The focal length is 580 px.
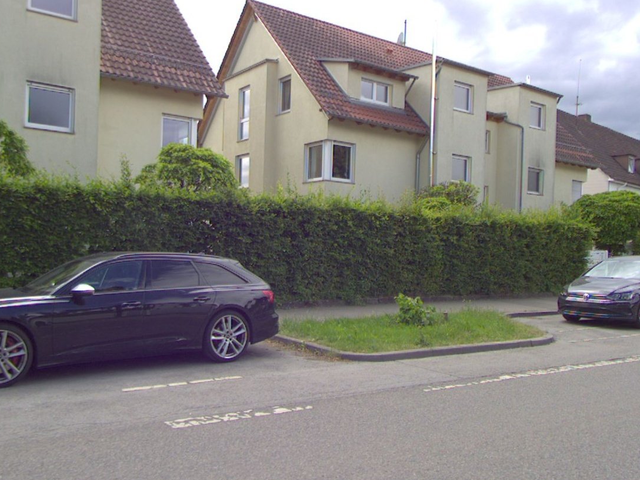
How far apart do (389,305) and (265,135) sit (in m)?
12.5

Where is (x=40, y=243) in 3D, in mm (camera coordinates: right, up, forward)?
(-5230, -60, 10371)

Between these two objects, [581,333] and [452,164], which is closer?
[581,333]

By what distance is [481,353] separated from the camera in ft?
28.7

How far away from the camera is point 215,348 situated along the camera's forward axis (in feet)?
25.5

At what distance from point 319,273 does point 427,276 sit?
12.6 feet

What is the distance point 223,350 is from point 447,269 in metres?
10.8

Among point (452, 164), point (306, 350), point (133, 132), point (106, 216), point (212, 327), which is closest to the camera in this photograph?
point (212, 327)

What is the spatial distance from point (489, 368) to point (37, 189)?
26.9 ft

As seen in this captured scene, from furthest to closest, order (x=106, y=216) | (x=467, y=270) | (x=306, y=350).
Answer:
(x=467, y=270), (x=106, y=216), (x=306, y=350)

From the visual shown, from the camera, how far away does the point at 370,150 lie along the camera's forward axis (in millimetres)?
22284

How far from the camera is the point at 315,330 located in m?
9.41

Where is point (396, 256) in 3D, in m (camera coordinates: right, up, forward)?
(2.05, -0.44, 16.12)

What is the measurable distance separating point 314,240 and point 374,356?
21.1ft

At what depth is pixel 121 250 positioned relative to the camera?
37.0ft

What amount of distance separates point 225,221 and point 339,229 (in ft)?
10.4

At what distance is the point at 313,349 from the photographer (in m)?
8.51

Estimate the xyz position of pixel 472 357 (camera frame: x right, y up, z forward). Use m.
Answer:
(2.08, -1.57, 8.25)

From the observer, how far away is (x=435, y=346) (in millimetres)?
9014

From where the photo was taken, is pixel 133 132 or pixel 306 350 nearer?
pixel 306 350

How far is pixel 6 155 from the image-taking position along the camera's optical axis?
1120 centimetres

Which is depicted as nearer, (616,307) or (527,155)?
(616,307)

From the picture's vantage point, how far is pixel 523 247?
1961 centimetres
